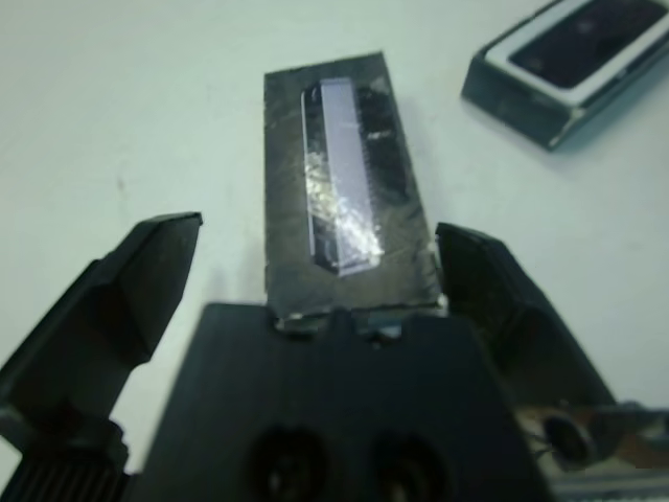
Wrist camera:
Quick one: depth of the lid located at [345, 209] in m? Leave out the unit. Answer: 0.099
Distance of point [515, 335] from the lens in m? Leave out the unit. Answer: 0.068
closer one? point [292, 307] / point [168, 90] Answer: point [292, 307]
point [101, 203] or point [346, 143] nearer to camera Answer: point [346, 143]
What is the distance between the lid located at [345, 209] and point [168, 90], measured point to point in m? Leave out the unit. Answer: 0.155
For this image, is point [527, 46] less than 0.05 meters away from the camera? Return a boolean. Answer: False
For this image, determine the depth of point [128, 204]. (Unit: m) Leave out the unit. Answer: 0.153
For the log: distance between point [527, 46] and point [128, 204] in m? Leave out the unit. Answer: 0.194
